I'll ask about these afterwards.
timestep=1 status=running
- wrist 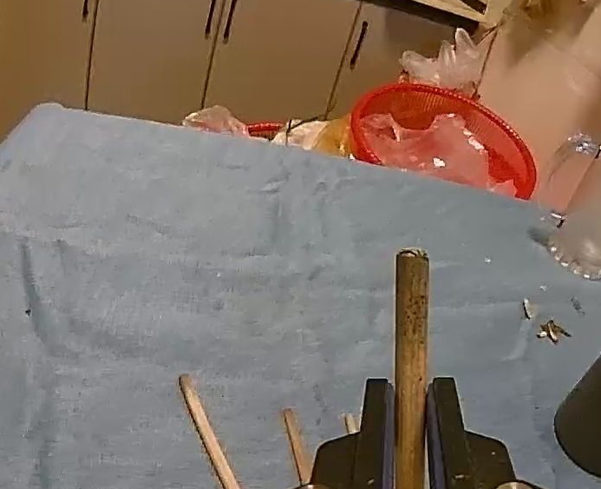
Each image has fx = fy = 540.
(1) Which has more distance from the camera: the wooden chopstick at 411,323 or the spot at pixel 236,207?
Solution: the spot at pixel 236,207
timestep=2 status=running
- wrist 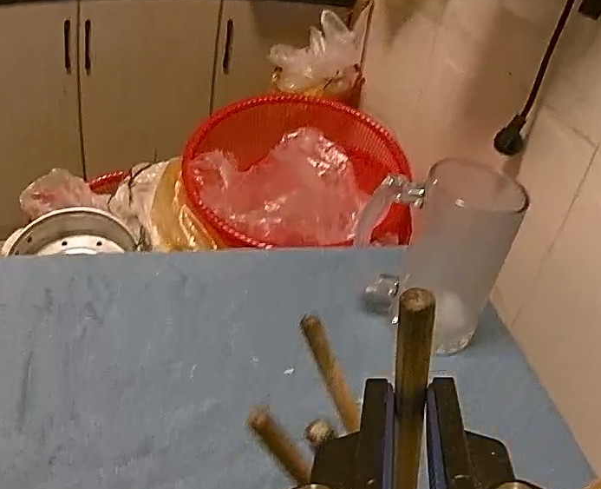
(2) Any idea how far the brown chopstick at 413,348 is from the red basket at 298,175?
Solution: ~59.1 centimeters
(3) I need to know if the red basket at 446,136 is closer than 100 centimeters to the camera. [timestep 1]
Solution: yes
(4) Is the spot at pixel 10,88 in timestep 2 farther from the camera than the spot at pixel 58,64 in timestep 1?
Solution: no
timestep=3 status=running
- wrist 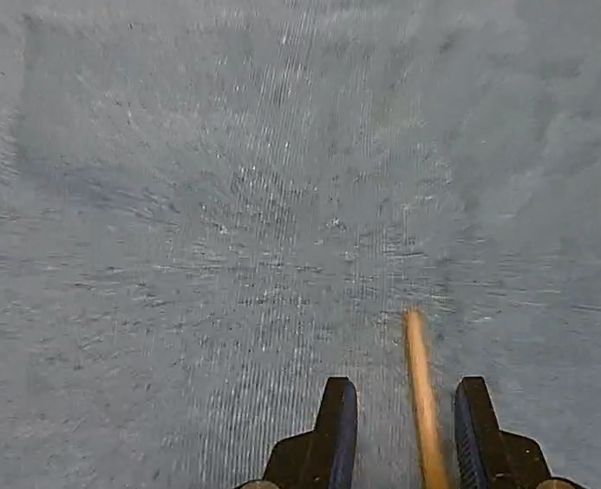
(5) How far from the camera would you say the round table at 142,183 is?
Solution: ~18.0 centimeters
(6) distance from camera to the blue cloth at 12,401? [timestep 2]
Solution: ~34.1 centimeters
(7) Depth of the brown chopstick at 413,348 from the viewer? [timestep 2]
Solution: ~10.8 centimeters
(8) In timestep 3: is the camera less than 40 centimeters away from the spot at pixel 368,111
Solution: yes
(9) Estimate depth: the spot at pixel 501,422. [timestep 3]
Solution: ~15.2 centimeters
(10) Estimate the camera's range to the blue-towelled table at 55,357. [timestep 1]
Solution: ~29.4 centimeters
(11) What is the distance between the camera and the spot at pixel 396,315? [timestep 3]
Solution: ~16.6 centimeters
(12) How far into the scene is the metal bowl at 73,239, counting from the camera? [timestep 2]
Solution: ~80.3 centimeters
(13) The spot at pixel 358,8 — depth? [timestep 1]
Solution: ~134.0 centimeters
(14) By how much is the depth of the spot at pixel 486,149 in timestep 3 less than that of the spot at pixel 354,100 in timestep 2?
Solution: 101.2 centimeters
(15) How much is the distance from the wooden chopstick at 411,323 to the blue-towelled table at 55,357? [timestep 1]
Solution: ~25.7 centimeters
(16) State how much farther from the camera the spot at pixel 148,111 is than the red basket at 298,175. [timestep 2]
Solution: ~66.4 centimeters
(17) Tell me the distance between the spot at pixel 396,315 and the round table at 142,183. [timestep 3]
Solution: ~9.7 centimeters
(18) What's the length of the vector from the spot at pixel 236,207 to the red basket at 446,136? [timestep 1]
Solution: ~47.4 centimeters
